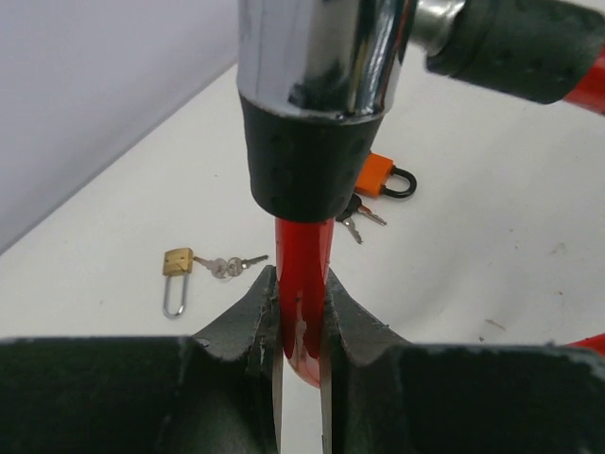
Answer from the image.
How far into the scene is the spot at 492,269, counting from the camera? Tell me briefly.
In this image, the depth of the spot at 492,269 is roughly 31.2 cm.
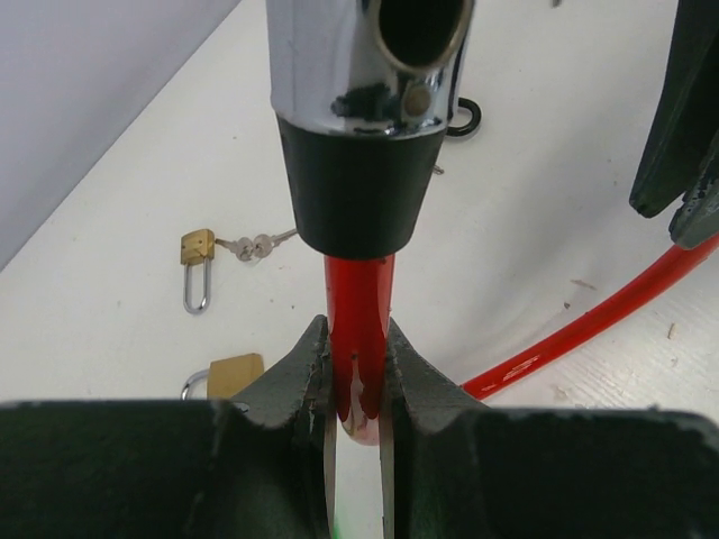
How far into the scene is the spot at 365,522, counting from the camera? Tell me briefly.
In this image, the depth of the spot at 365,522 is roughly 27.0 cm.
